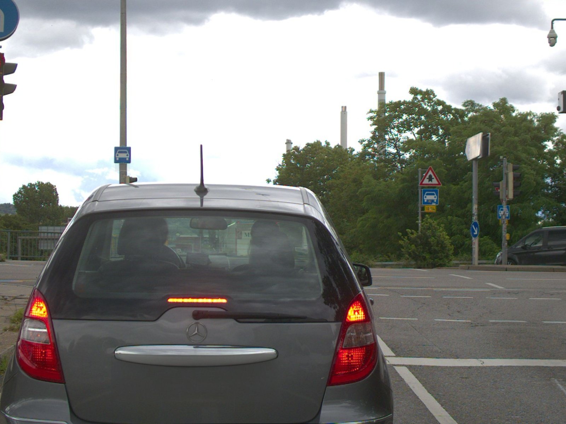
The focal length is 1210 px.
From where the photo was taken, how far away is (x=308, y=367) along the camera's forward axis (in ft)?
16.7

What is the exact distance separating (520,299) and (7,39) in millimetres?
9354

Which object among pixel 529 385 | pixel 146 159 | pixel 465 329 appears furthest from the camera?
pixel 146 159

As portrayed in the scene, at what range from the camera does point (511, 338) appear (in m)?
13.8

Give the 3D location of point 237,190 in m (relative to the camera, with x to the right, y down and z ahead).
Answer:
(-0.23, -0.11, 6.21)

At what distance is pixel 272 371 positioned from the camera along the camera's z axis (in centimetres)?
507

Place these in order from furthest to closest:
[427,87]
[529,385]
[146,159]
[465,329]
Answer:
[427,87], [146,159], [465,329], [529,385]

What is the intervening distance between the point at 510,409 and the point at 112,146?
35.4 meters

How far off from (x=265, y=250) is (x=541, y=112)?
182ft

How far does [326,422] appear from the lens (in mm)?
5083

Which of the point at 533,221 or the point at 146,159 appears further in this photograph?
the point at 533,221

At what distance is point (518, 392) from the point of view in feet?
32.3

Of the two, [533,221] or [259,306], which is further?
[533,221]

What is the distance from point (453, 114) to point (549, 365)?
63.8 metres

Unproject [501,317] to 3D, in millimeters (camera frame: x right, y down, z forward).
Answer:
(2959, 1422, 16490)

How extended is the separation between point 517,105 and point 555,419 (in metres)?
54.3

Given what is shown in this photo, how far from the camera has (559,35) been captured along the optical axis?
29.4 m

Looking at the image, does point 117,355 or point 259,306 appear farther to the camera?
point 259,306

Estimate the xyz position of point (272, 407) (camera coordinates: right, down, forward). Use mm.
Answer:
(-46, 808, 5051)

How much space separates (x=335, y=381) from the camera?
5127 mm

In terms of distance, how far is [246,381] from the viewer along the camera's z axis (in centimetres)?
508

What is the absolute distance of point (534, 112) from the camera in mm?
59707

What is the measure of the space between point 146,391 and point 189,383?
0.18 meters
